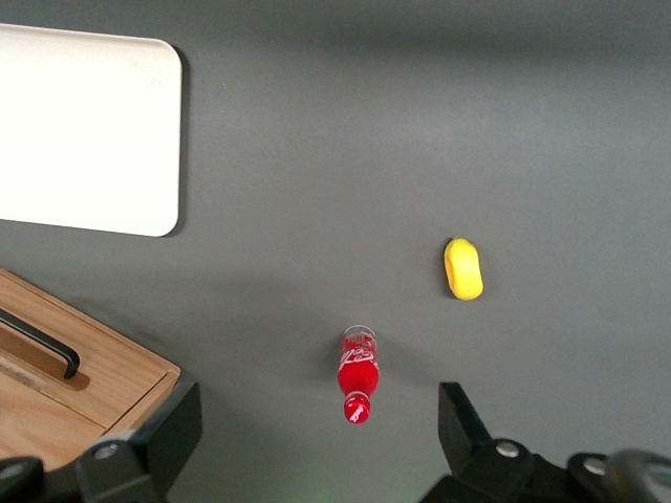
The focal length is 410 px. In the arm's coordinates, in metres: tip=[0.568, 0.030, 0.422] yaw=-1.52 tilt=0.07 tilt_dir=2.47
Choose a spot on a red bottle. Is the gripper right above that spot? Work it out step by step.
Red bottle: pixel (358, 371)
Going straight down, the gripper lands at: (348, 235)
Offset right in the image ≈ 0.013 m
Offset up in the image ≈ -0.147 m
Image right, in the arm's axes = (cos(yaw), sin(yaw)) = (cos(-1.52), sin(-1.52)) = (0.051, -0.999)
Image up, in the arm's axes = (-sin(yaw), cos(yaw)) = (0.999, 0.051)
Move = offset right × image right + offset up × image up = 0.013 × (0.051, -0.999) + (-0.147) × (0.999, 0.051) = (-0.146, -0.020) m
New position = tip + move = (0.568, 0.030) + (-0.146, -0.020) = (0.422, 0.010) m
Length of the move = √((-0.146)² + (-0.020)²) = 0.147 m
Lined up (within 0.02 m)? 0.147 ≥ 0.02, so no
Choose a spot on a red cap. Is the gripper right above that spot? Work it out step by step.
Red cap: pixel (358, 402)
Going straight down, the gripper lands at: (348, 235)
Offset right in the image ≈ 0.013 m
Offset up in the image ≈ -0.156 m
Image right, in the arm's axes = (cos(yaw), sin(yaw)) = (cos(-1.52), sin(-1.52)) = (0.051, -0.999)
Image up, in the arm's axes = (-sin(yaw), cos(yaw)) = (0.999, 0.051)
Move = offset right × image right + offset up × image up = 0.013 × (0.051, -0.999) + (-0.156) × (0.999, 0.051) = (-0.155, -0.021) m
New position = tip + move = (0.568, 0.030) + (-0.155, -0.021) = (0.413, 0.009) m
Length of the move = √((-0.155)² + (-0.021)²) = 0.156 m
Lined up (within 0.02 m)? 0.156 ≥ 0.02, so no
